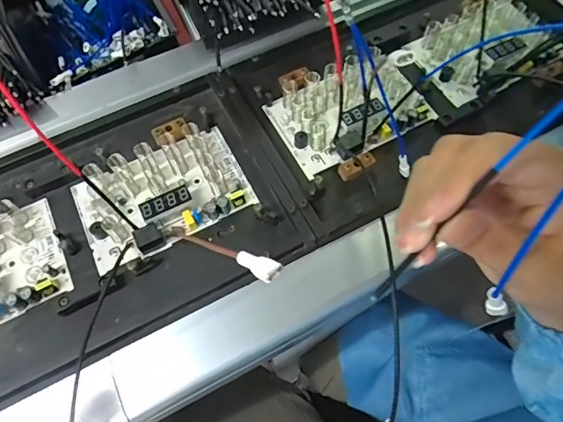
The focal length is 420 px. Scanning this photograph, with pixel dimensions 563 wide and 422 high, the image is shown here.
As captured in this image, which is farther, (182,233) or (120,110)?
(120,110)

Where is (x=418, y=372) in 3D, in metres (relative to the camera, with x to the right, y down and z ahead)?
(0.148, 0.175, 0.450)

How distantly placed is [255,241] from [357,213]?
0.08 metres

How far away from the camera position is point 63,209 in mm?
346

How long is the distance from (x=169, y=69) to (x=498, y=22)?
0.34 metres

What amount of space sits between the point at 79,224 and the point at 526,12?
464mm

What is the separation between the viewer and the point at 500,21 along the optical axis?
0.43 m

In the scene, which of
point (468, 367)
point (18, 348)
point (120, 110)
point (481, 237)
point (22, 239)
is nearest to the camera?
point (481, 237)

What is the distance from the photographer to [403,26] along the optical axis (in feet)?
1.34

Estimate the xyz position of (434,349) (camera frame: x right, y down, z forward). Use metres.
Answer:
(0.168, 0.153, 0.456)

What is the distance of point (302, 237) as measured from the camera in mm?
322

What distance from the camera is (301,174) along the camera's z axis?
0.36 meters

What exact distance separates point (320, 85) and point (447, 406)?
0.34 metres

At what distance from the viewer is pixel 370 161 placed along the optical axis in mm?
345

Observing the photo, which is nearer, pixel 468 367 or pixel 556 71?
pixel 556 71

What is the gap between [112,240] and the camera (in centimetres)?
33.3

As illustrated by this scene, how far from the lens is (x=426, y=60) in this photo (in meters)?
0.41

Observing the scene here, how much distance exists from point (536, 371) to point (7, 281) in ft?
1.24

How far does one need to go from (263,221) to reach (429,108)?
186 millimetres

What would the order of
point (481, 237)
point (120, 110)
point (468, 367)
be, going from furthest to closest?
point (468, 367) → point (120, 110) → point (481, 237)

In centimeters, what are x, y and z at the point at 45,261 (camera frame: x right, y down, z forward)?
(-18.6, 4.0, 32.6)

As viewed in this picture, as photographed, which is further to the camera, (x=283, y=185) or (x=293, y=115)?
(x=293, y=115)

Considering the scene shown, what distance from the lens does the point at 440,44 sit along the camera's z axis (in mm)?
398
